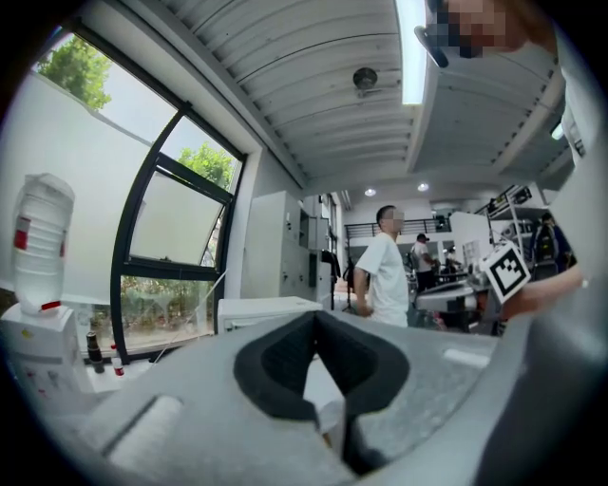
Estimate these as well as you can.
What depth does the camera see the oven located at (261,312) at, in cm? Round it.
Approximately 46 cm
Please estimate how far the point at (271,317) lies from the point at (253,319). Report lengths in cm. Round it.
Approximately 7 cm
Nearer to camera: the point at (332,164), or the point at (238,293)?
The point at (238,293)
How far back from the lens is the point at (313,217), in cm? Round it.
Approximately 173 cm
